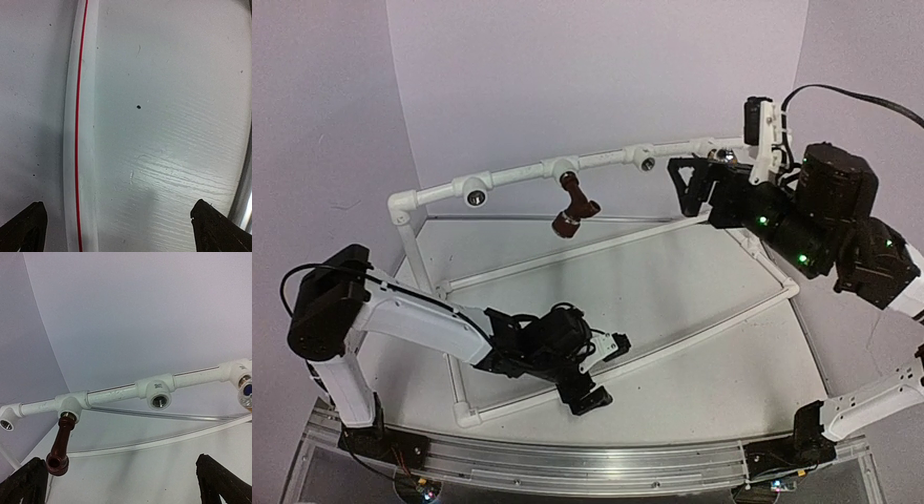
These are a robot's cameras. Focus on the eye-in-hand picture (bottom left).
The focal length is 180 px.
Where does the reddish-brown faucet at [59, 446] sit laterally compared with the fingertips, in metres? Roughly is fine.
Left: 0.09 m.
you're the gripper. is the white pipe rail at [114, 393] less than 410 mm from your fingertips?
Yes.
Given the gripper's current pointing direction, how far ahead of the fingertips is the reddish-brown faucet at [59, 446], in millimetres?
Around 101 mm.
